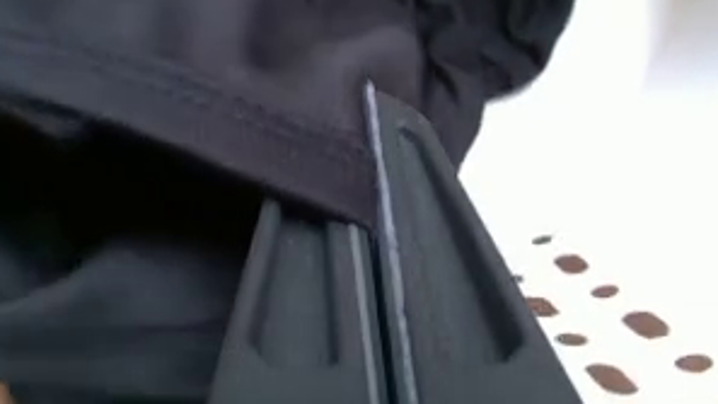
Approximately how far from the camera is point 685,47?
446 millimetres

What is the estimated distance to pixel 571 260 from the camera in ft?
1.324

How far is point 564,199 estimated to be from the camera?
455 mm

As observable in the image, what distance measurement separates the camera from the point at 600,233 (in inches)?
16.33

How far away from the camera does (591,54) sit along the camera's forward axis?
48.5 cm

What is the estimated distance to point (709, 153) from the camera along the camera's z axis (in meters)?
0.400

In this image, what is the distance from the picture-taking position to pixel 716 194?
0.379 m

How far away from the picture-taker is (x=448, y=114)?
469 mm

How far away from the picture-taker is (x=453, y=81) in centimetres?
47.1
